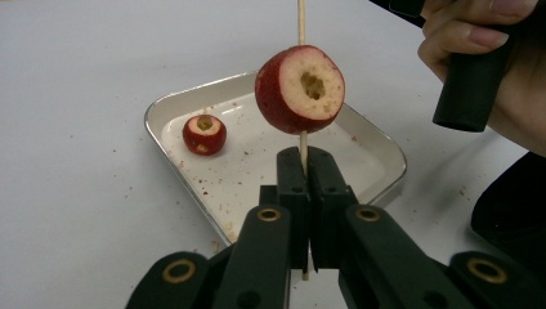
**Question:** Tell me: the surface at column 366, row 233 or the surface at column 191, row 179, which is nearer the camera? Answer in a sentence.
**Answer:** It's the surface at column 366, row 233.

**Question:** I want the one farther from the camera, the surface at column 322, row 40 or the surface at column 240, row 204. Answer in a sentence.
**Answer:** The surface at column 322, row 40 is further away.

**Question:** Which one is more in the foreground, the surface at column 90, row 97 or the surface at column 426, row 251? Tell me briefly.
**Answer:** The surface at column 426, row 251.

**Question:** distance from camera to the surface at column 196, row 219? Answer in a sentence.
**Answer:** The depth is 16.4 cm.

**Question:** Please compute the straight-line distance between the surface at column 240, row 204 and the surface at column 322, row 40. Tell me briefly.
**Answer:** About 27.9 cm, straight-line.

**Question:** Estimate the distance that separates the surface at column 191, row 179 and the surface at column 90, row 97. Answer in a sentence.
**Answer:** I get 11.8 cm.

